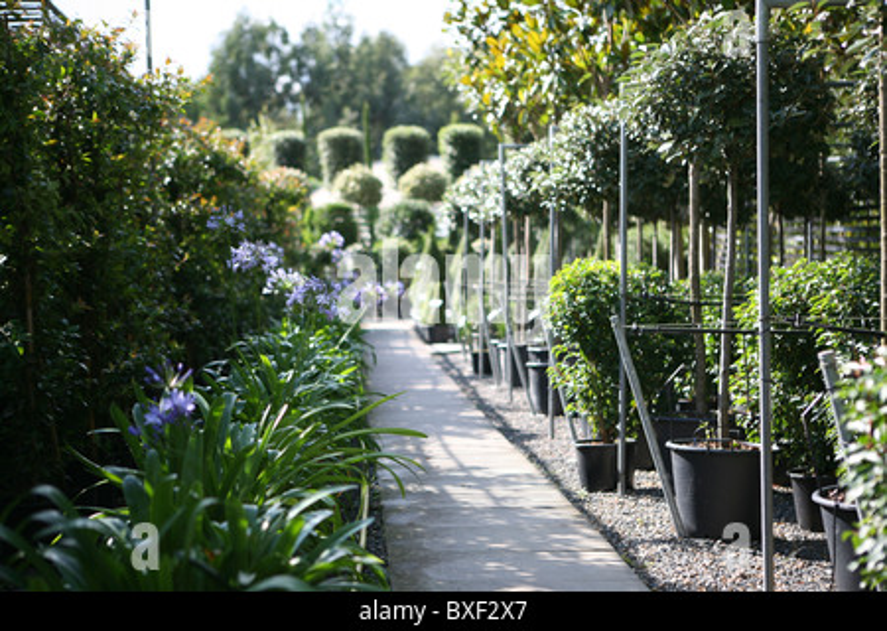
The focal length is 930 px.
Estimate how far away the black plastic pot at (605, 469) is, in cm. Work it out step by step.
Edges: (576, 466), (634, 466)
True size: about 32.1 cm
Size in the image = 634 - 576 = 58 px
Distance from the camera = focal length * true size / size in the image = 930 * 32.1 / 58 = 514.7 cm
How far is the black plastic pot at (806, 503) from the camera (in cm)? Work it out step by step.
Edges: (810, 472), (810, 532)
True size: about 26.2 cm
Size in the image = 532 - 472 = 60 px
Distance from the camera = focal length * true size / size in the image = 930 * 26.2 / 60 = 406.1 cm
